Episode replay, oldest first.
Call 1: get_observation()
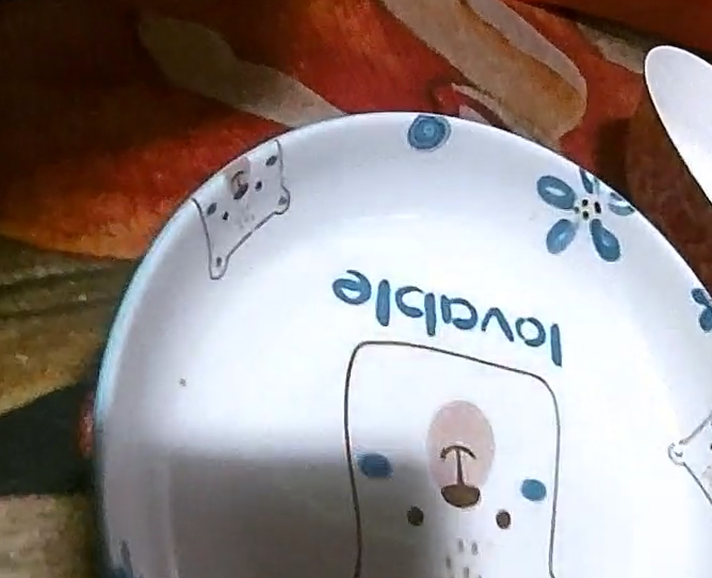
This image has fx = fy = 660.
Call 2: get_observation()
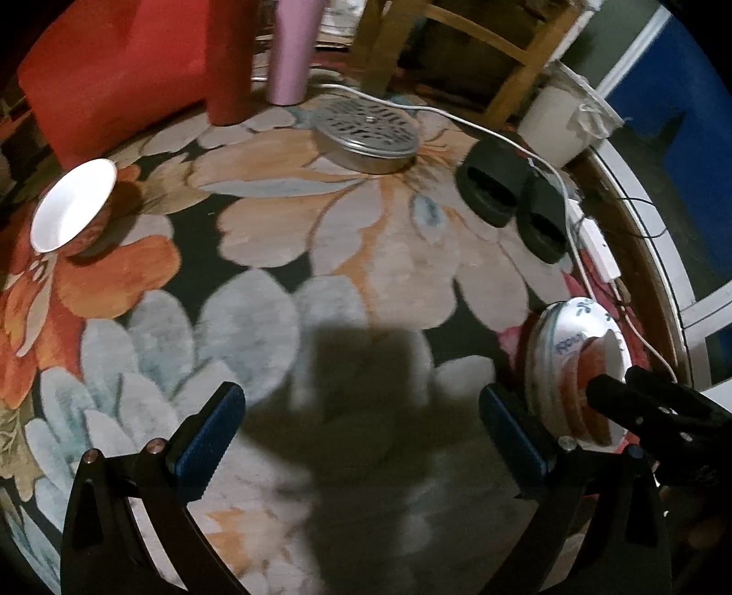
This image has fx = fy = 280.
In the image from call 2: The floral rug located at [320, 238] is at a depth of 251 mm.
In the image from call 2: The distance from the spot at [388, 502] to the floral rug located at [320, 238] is 233 mm.
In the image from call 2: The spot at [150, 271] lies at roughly 192 mm from the camera.
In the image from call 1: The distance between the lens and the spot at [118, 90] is 189 mm.
